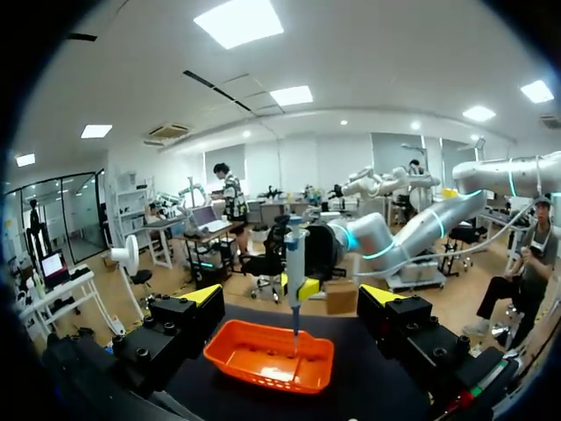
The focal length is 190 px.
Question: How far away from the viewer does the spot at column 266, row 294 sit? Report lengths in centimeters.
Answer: It's roughly 195.7 centimeters from the lens.

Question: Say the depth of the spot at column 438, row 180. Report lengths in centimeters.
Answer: Roughly 149.7 centimeters.

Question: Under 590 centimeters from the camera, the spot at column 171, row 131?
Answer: Yes

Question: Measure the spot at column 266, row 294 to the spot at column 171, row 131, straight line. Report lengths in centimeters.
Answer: 365.0 centimeters or so.

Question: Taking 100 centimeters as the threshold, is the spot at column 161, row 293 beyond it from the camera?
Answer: Yes

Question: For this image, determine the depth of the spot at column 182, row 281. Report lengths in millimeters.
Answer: Depth: 2196 millimeters.

